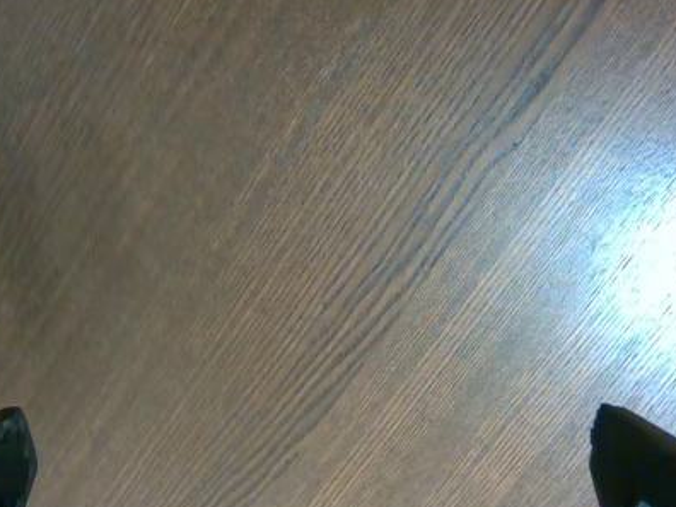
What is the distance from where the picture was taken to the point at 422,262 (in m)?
0.28

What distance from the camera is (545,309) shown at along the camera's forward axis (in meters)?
0.28

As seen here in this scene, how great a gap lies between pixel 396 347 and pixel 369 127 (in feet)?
0.36

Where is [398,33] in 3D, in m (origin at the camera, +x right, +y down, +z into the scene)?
(0.028, -0.104, 0.259)

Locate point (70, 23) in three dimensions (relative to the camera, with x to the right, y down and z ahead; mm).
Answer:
(-130, -112, 256)

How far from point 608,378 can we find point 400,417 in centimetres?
10.5

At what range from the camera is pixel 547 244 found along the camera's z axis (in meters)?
0.28

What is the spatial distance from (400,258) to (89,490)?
20.6 centimetres

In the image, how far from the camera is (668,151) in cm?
26.9

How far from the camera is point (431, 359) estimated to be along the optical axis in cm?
28.2

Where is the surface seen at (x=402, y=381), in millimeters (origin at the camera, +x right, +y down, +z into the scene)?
(32, 64, 284)

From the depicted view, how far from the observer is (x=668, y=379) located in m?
0.28

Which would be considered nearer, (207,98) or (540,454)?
(207,98)

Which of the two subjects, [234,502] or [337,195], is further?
[234,502]

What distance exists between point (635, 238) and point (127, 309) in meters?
0.25

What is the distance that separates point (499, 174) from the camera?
269mm

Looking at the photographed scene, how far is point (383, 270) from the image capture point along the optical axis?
0.904 feet

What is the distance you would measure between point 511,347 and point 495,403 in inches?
1.18

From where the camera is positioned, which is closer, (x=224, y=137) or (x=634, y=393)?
(x=224, y=137)

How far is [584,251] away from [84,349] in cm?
25.5

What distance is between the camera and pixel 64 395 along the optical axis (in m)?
0.28
